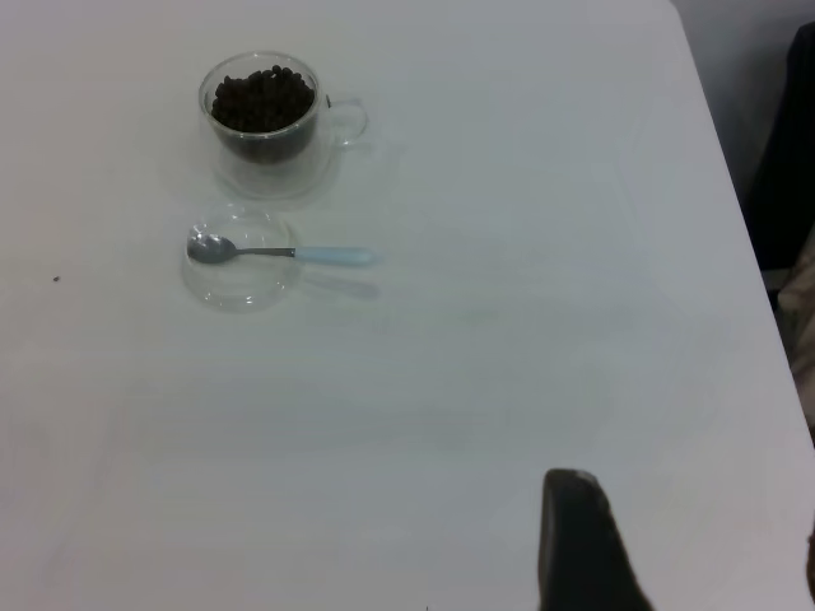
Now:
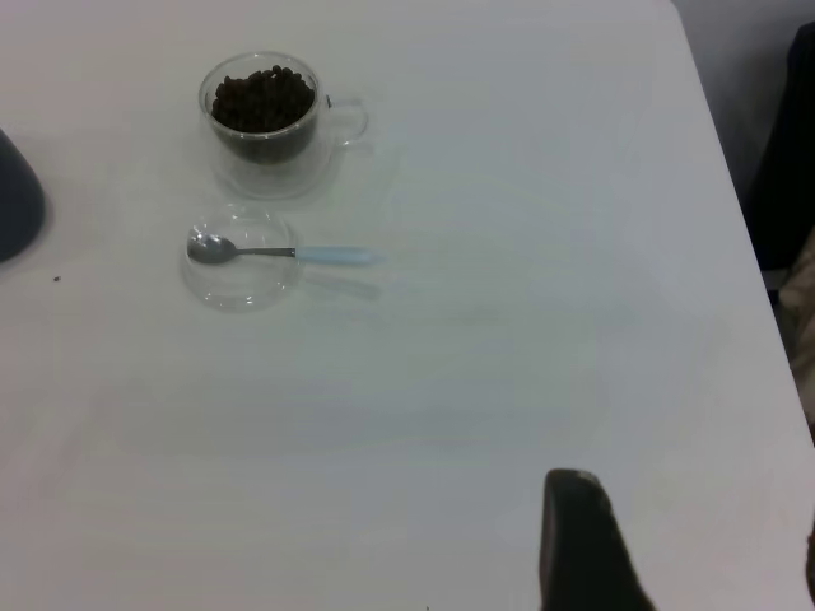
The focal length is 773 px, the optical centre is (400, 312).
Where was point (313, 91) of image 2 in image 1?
[313, 90]
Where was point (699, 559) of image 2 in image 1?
[699, 560]
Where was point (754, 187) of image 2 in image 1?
[754, 188]
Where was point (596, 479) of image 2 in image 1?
[595, 479]
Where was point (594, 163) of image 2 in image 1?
[594, 164]
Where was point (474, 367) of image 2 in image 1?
[474, 367]
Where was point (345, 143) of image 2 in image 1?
[345, 142]
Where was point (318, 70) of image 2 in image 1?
[318, 70]
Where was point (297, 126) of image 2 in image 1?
[297, 126]
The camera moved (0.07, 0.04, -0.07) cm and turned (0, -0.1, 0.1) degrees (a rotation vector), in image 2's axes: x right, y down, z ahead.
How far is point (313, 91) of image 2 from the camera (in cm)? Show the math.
In image 1: (313, 90)
Lens distortion: small
Without the rotation = (313, 90) rotated by (0, 0.1, -0.1) degrees = (314, 90)
Disparity in x = 314 - 313 = 1 px, too small to triangulate
Depth by eye ≈ 57.1 cm
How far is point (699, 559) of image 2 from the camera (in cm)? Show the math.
In image 1: (699, 560)
Lens distortion: small
Without the rotation = (699, 560) rotated by (0, 0.1, -0.1) degrees = (701, 560)
Disparity in x = 701 - 699 = 2 px, too small to triangulate
Depth by eye ≈ 45.6 cm
